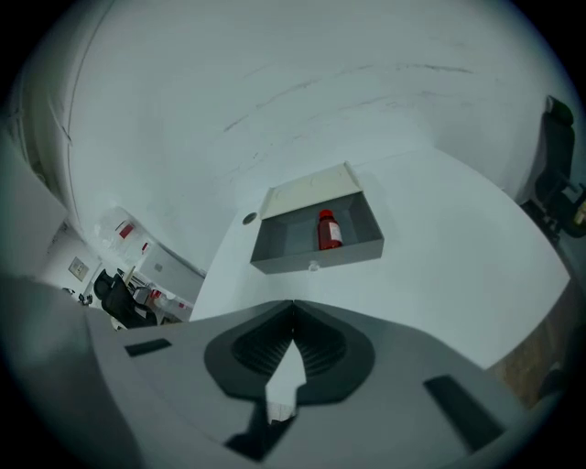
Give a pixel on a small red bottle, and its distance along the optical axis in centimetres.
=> x=329, y=229, 24.0 cm
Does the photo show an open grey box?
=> yep
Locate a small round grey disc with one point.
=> x=249, y=217
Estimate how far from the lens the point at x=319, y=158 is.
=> ~44.0 cm
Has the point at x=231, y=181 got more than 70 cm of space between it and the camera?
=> nope
